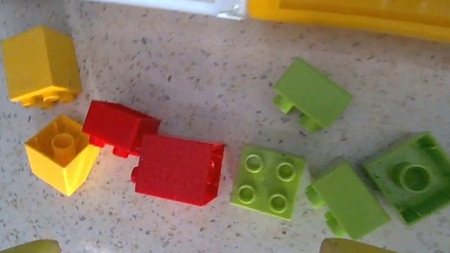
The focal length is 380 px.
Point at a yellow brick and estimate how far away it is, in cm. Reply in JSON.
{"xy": [39, 60], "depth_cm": 21.9}
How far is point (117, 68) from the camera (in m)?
0.239
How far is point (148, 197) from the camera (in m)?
0.229
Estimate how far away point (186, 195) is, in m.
0.190
